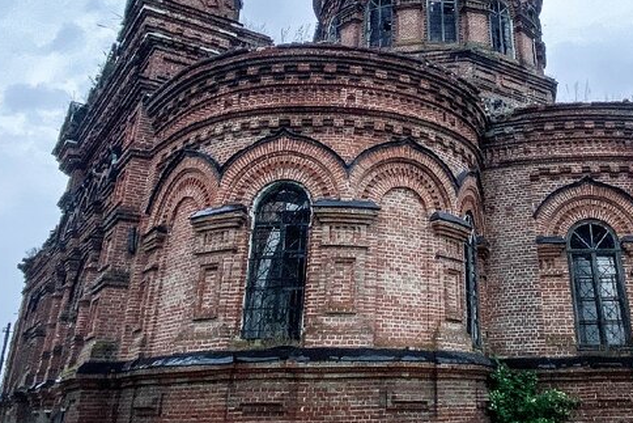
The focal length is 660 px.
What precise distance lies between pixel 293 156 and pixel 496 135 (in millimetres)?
4698

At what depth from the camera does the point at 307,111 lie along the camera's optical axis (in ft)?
36.7

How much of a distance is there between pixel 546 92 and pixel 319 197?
10.4 meters

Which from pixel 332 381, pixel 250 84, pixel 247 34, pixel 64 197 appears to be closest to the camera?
pixel 332 381

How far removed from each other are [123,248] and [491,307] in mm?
7055

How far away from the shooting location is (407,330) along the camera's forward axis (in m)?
10.2

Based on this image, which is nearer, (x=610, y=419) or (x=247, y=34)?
(x=610, y=419)

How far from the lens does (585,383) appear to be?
11371 mm

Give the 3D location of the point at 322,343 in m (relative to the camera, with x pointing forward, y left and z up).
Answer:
(9.94, -0.14, -1.92)

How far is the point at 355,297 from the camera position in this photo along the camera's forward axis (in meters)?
10.2

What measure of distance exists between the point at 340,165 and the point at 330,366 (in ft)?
10.5

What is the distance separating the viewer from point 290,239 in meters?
10.9

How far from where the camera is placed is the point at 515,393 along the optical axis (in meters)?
10.9

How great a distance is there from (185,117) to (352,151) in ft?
10.9

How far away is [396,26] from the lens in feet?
61.4

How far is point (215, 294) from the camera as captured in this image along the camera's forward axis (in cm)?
1082

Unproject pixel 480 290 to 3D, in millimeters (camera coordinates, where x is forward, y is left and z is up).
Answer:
(12541, -3205, -1507)

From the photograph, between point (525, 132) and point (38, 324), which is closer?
point (525, 132)

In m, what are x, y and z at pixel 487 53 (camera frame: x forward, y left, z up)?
(17.57, -4.72, 4.39)

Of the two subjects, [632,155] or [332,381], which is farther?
[632,155]

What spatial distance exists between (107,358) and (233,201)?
3.74m

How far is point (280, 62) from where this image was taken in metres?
11.4

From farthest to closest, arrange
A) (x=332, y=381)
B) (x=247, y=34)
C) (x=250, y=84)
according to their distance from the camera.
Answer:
(x=247, y=34) → (x=250, y=84) → (x=332, y=381)
